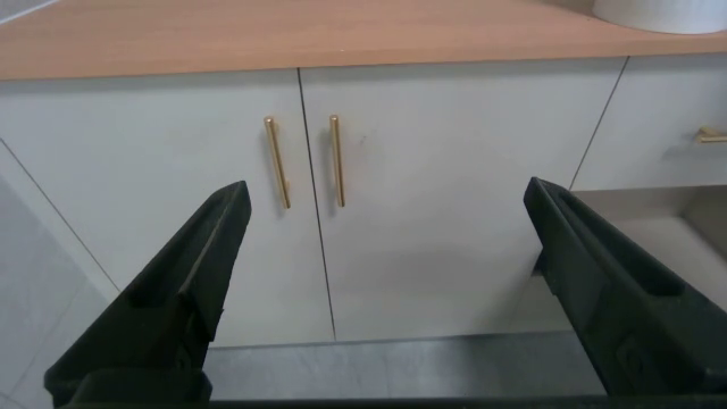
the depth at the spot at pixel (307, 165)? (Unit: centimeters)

The camera is 52.1cm from the spot at pixel (307, 165).

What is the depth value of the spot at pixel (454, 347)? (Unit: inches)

It's 39.0in away.

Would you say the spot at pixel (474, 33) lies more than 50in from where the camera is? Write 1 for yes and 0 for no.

0

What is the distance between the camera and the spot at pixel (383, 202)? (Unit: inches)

Roughly 23.0in from the viewpoint.

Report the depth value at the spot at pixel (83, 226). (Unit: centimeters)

Roughly 56.3cm.

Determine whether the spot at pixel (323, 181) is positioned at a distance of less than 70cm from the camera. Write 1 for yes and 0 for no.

1

